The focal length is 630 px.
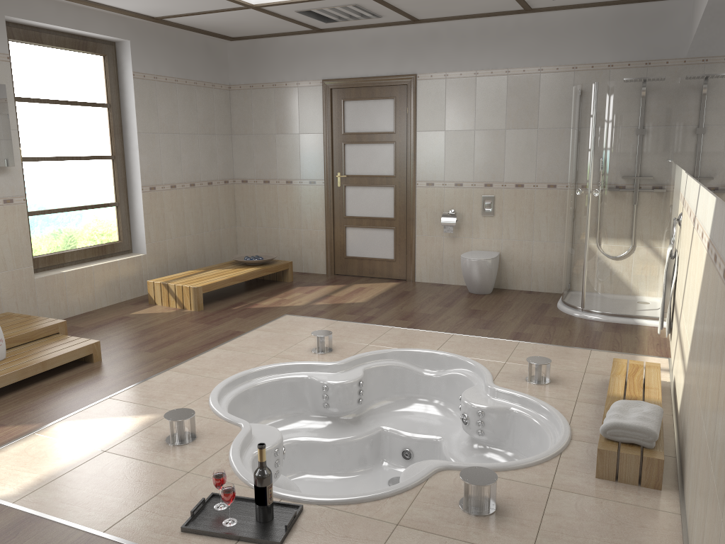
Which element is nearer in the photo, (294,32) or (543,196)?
(543,196)

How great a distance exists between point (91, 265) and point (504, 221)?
3906mm

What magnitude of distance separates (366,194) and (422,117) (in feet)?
3.35

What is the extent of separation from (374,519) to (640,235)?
11.5 ft

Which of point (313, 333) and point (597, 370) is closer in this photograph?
point (597, 370)

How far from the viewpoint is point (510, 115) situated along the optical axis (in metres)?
6.01

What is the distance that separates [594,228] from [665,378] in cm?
159

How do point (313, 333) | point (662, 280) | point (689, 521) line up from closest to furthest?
point (689, 521) → point (313, 333) → point (662, 280)

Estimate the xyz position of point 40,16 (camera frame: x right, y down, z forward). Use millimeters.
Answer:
(-2550, -2022, 4975)

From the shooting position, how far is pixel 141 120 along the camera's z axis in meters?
6.03

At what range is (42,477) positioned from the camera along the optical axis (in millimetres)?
2778

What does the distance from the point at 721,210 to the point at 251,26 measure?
5239 mm

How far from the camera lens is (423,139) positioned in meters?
6.40

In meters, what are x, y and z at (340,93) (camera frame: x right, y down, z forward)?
(-0.23, -1.90, 6.70)

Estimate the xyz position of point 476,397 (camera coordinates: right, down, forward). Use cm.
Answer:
(68, 75, 373)

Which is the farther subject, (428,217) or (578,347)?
(428,217)

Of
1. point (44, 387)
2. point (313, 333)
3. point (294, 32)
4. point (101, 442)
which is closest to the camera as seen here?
point (101, 442)

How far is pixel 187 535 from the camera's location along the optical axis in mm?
2350

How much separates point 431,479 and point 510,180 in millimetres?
4006

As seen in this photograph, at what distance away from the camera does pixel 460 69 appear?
613cm

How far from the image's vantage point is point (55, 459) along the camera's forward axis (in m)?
2.94

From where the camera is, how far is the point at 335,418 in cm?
413

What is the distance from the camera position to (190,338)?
478 centimetres
